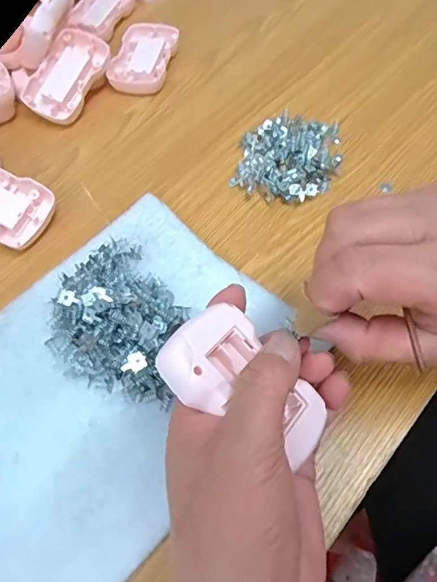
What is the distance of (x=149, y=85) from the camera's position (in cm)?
43.9

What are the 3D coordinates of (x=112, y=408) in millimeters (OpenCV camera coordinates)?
(-67, 74, 287)

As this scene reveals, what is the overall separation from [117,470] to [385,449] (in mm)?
162

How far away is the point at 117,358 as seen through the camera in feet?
0.955

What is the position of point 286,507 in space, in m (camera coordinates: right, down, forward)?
(0.027, 0.086, 0.179)

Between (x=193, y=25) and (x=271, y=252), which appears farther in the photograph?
(x=193, y=25)

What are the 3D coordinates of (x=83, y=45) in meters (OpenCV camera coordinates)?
(-0.130, -0.235, 0.435)

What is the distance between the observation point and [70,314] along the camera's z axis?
0.304 meters

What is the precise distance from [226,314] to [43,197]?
0.709 feet

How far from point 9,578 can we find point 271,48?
1.631ft

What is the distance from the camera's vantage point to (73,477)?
270 millimetres

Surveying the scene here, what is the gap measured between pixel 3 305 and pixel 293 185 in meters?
0.240

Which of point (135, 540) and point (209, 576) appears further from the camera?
point (135, 540)

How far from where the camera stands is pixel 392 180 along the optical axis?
379mm

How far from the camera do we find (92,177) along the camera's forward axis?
391 mm

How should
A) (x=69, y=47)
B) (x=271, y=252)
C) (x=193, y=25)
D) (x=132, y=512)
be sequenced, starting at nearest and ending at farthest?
(x=132, y=512), (x=271, y=252), (x=69, y=47), (x=193, y=25)

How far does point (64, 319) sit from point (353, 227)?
7.90 inches

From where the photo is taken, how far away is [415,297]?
17.8 cm

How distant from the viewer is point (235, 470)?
177mm

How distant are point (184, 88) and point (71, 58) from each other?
110 mm

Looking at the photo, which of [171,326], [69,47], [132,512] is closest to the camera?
[132,512]

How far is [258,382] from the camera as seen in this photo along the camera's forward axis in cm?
19.5

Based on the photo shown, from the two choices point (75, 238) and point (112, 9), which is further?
point (112, 9)
